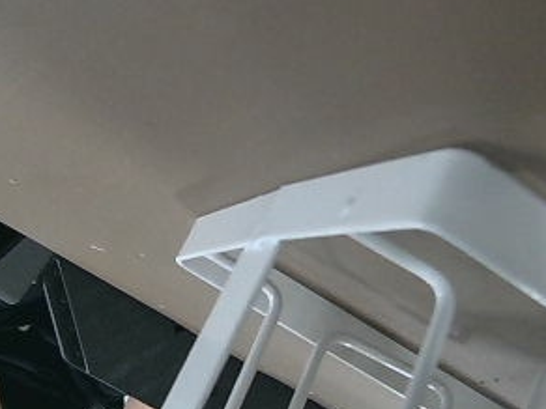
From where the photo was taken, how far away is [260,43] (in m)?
0.137

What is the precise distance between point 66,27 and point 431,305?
110mm

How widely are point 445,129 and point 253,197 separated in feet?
0.260

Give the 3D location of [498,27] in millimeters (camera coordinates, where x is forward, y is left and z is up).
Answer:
(106, -27, 21)

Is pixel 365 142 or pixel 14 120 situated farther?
pixel 14 120

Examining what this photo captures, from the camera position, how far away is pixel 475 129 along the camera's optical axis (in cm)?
13.0

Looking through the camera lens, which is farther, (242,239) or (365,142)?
(242,239)

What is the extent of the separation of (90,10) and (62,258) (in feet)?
1.043

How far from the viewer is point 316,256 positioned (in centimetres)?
22.6

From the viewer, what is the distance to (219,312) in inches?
7.32

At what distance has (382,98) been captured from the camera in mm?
134

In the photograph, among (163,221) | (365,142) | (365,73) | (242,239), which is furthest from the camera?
(163,221)

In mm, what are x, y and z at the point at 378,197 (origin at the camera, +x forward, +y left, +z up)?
(147, -18, 1)

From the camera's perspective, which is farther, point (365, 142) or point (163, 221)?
point (163, 221)

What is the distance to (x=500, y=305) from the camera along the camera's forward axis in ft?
0.629

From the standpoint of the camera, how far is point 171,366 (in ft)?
1.559

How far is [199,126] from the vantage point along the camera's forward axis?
0.593 feet

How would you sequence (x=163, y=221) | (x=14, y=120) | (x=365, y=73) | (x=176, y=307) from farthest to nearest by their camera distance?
(x=176, y=307), (x=163, y=221), (x=14, y=120), (x=365, y=73)

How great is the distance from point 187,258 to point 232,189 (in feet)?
0.114

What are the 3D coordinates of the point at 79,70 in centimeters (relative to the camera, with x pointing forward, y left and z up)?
(18.4, 4.1, 2.8)

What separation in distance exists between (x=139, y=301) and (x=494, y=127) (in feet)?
1.169

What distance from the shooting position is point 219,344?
17.8 cm

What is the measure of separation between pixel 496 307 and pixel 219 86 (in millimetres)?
82
